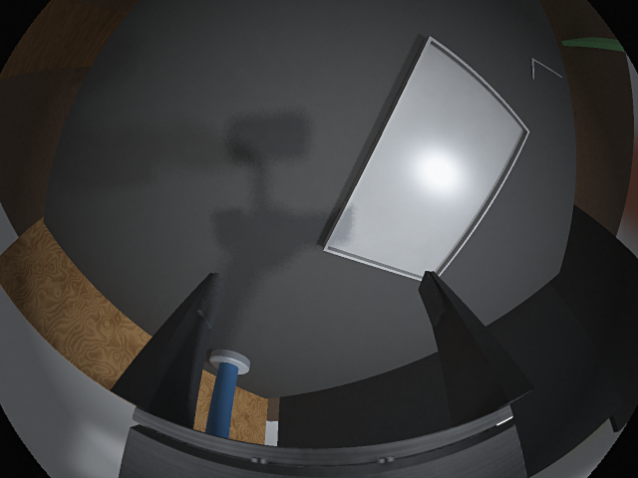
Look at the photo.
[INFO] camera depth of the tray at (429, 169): 20.5 cm.
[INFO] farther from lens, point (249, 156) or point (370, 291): Point (370, 291).
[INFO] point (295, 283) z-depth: 28.9 cm.
